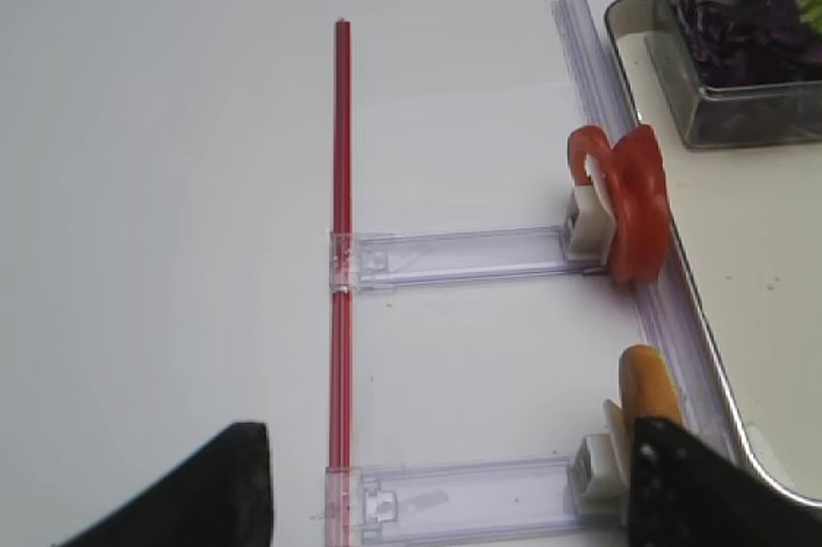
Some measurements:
<question>What distance is the tray stand tomato slices @ (628,206) from the robot's fingertips (metres)? Tell me briefly.</question>
<answer>About 0.261 m.</answer>
